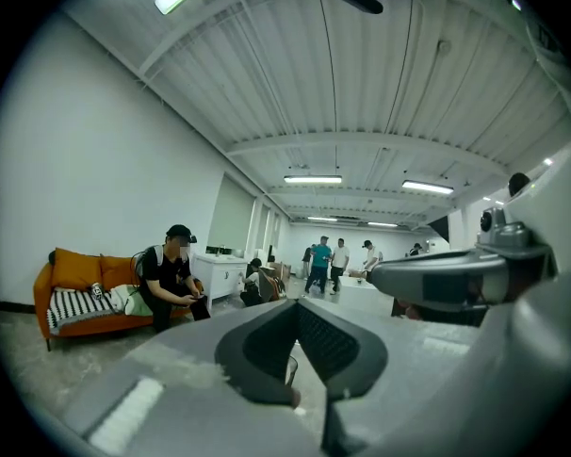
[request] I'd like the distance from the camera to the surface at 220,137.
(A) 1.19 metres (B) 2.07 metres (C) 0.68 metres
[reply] B
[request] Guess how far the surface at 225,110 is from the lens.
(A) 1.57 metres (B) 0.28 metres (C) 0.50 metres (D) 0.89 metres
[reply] A
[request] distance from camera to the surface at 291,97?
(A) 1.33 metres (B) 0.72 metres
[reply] A
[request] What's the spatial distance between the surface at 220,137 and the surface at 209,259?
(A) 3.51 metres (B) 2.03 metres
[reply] B
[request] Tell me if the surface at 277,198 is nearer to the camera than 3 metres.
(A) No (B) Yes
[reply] A
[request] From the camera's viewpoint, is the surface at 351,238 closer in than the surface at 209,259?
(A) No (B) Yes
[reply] A
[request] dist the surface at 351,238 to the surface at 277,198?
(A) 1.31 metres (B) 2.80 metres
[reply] B
